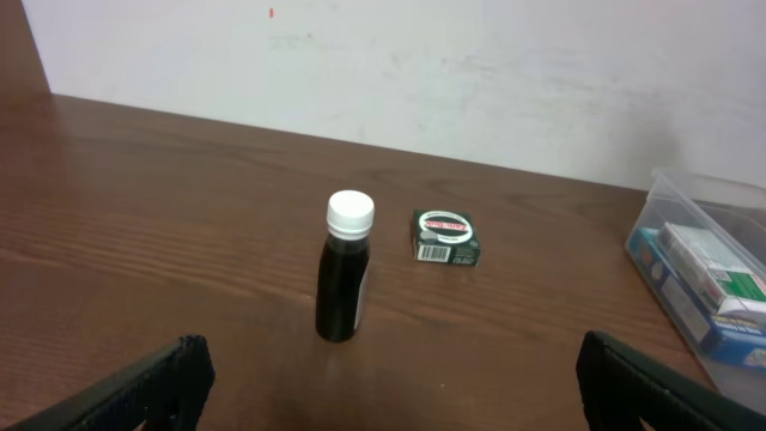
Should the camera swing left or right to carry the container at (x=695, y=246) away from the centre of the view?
left
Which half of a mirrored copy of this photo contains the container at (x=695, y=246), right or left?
left
